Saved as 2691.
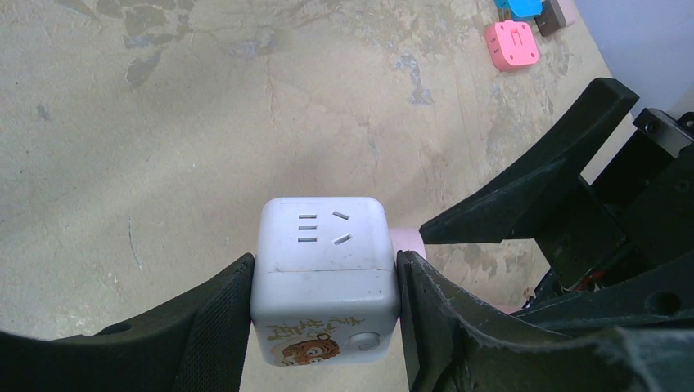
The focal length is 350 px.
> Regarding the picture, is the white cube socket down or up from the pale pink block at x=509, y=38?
down
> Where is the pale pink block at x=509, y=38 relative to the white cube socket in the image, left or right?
right
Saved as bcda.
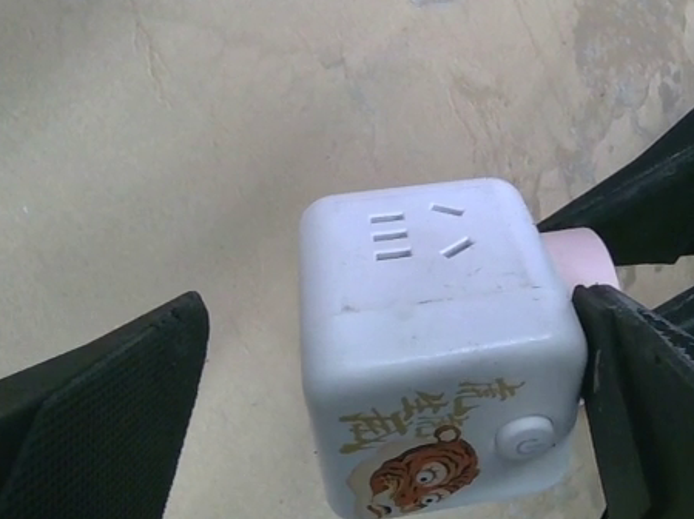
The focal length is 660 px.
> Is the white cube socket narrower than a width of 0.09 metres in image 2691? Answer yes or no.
yes
